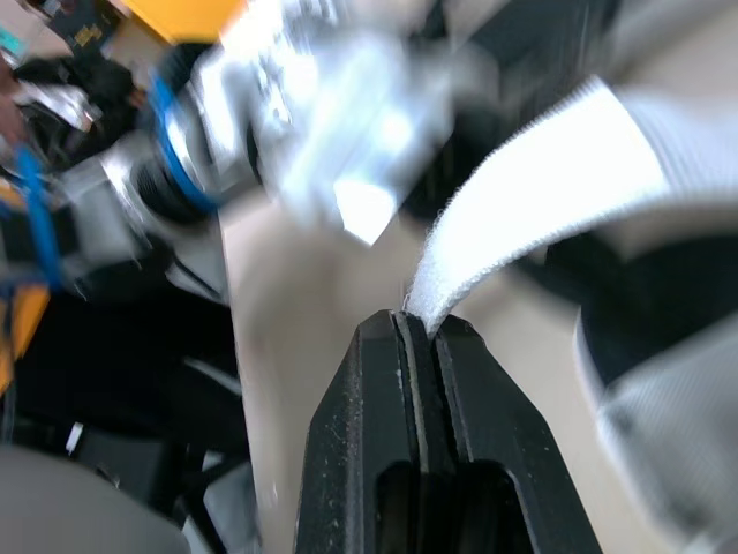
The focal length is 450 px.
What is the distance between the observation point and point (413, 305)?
0.085m

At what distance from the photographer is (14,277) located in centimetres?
25.0

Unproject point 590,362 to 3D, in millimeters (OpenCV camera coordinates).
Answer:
(89, 34, 181)

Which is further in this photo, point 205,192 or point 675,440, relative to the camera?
point 205,192

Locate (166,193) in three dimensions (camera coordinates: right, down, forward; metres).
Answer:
(-0.113, -0.047, 0.247)

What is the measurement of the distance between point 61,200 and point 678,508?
1.067 ft

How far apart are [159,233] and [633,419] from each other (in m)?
0.264

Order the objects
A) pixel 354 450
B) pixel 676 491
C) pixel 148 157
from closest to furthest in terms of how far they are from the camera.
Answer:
pixel 354 450 < pixel 676 491 < pixel 148 157

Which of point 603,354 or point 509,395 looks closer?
point 509,395

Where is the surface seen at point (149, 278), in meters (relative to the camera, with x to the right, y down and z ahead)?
(-0.151, 0.000, 0.305)

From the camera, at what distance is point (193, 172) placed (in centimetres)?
22.6

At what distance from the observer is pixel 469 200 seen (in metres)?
0.078

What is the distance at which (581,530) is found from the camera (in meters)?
0.053

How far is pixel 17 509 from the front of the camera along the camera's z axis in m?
0.211

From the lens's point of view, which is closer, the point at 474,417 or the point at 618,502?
the point at 474,417

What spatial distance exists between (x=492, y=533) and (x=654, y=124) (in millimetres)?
58

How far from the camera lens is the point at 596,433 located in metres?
0.172

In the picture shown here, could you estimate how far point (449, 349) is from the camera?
0.234ft

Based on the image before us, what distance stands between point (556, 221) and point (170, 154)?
8.29 inches

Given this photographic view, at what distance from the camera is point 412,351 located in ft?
0.235

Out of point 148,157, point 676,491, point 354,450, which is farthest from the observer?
point 148,157

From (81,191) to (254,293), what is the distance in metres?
0.129

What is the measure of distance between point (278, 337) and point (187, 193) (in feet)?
0.363
